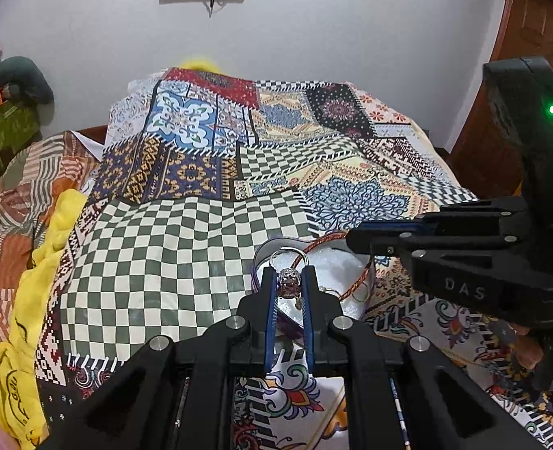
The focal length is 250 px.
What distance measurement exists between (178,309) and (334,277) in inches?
5.18

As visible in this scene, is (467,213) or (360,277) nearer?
(467,213)

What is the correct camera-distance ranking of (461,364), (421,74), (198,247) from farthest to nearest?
(421,74) → (198,247) → (461,364)

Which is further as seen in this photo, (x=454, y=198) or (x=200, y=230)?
(x=454, y=198)

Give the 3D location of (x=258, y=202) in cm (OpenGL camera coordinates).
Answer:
(-2.1, 2.7, -29.2)

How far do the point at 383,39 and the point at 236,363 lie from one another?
1.646 m

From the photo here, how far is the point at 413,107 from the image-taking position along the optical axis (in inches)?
58.64

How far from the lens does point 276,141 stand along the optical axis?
46.0cm

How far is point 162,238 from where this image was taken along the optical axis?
0.220 m

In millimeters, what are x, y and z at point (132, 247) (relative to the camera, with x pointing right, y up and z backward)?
(-136, -23, -206)

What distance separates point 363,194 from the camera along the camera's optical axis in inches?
11.55

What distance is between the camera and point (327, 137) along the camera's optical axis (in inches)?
17.89

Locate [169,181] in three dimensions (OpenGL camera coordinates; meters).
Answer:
(-0.150, 0.058, -0.321)

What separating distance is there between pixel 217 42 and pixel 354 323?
4.374 feet

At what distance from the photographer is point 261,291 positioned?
101 millimetres

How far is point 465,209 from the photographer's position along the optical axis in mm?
141

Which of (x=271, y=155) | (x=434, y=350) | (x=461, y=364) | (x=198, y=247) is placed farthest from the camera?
(x=271, y=155)

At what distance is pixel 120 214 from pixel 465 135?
231.4cm

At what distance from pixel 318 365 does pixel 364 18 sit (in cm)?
155.8

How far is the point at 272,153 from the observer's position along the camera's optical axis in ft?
1.383

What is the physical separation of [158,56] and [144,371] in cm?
136.2

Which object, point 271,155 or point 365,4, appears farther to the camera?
point 365,4

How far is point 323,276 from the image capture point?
201 mm
